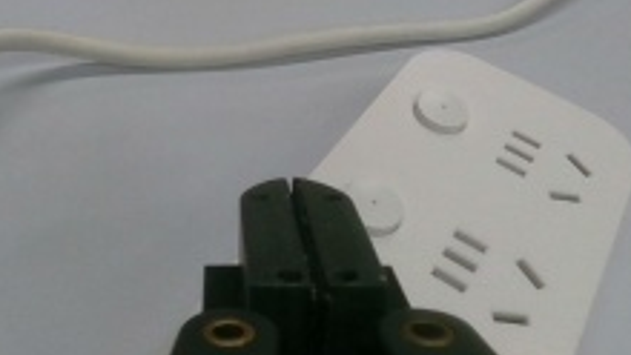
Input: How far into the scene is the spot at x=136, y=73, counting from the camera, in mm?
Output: 205 mm
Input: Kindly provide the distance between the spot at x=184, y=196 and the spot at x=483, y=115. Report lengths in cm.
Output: 8.5 cm
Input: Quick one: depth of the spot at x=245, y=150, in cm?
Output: 19.3 cm
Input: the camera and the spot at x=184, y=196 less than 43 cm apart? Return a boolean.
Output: true
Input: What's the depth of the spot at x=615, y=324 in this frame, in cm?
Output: 18.1 cm
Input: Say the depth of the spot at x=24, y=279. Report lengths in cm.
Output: 14.7 cm
